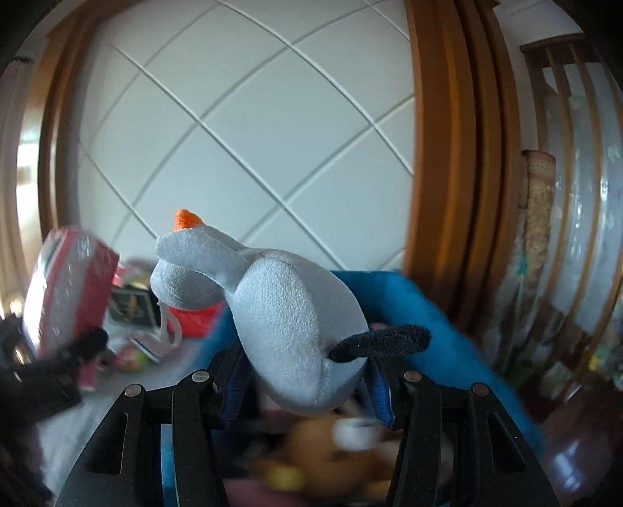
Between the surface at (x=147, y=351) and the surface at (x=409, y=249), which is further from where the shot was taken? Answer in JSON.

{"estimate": "surface at (x=409, y=249)"}

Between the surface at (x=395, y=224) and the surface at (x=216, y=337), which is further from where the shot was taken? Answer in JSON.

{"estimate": "surface at (x=395, y=224)"}

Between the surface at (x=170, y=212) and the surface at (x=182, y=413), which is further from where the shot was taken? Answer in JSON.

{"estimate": "surface at (x=170, y=212)"}

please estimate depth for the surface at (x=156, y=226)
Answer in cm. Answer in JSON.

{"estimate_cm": 74.0}

